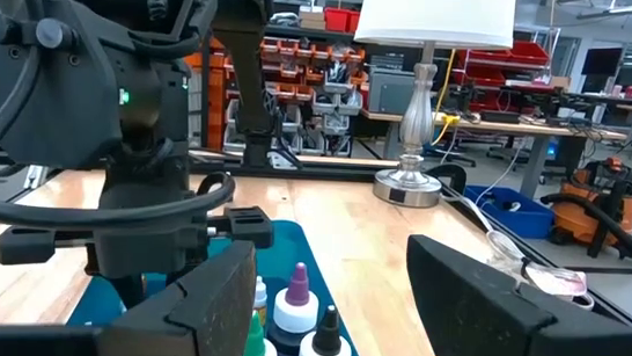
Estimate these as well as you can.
(1) From the point at (206, 300), how far is the point at (519, 179)? Use meters.
Solution: approx 3.83 m
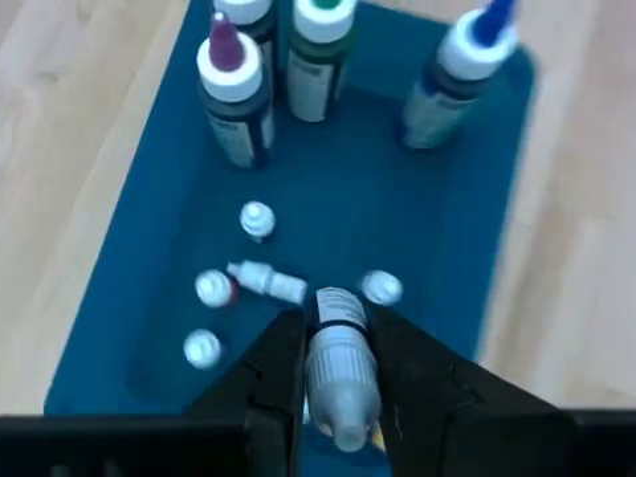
(2) From the point at (33, 231), how far is the point at (171, 284)? Use meters.
Solution: approx 0.09 m
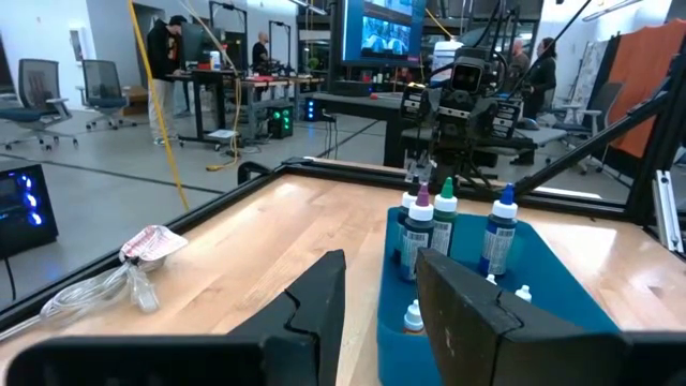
(3) From the point at (264, 46), how far is the point at (353, 56)? Use meters.
Solution: approx 3.06 m
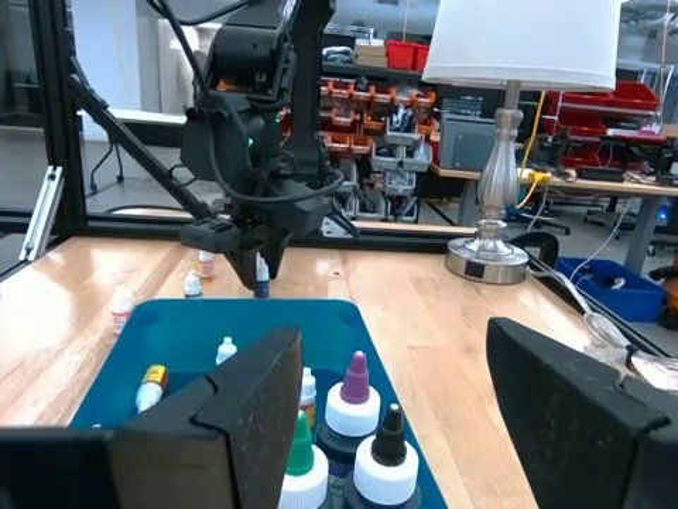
(4) From the point at (17, 195), how far is the point at (654, 211)? Use meters.
Solution: approx 4.04 m
